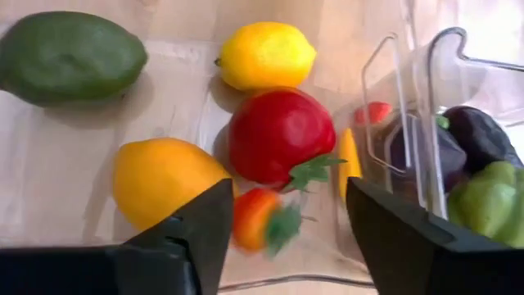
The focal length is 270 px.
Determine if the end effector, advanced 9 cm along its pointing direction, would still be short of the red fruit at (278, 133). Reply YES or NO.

NO

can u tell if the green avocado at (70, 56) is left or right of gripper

left

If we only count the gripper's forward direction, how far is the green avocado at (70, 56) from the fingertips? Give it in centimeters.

about 5.2 cm

